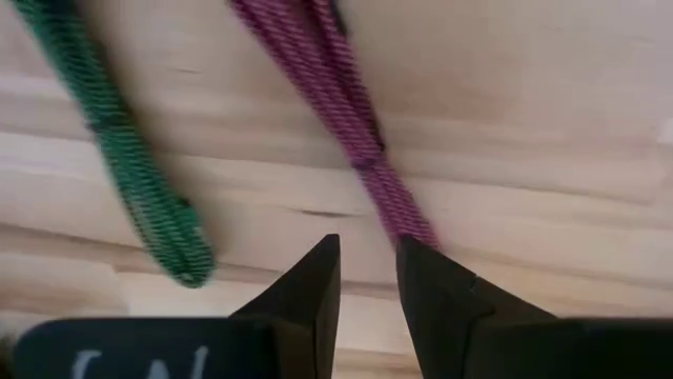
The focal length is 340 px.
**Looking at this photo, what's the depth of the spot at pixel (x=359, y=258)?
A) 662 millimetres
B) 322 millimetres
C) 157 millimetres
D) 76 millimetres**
C

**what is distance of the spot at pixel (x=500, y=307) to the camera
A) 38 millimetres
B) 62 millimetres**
B

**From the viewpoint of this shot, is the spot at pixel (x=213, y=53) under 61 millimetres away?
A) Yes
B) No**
B

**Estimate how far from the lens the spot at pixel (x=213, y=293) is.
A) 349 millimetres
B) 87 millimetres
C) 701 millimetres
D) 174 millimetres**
D

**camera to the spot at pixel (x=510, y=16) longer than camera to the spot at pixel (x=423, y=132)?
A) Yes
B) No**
B

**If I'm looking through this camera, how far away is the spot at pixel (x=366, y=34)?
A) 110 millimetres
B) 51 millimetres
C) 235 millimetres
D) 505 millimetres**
A

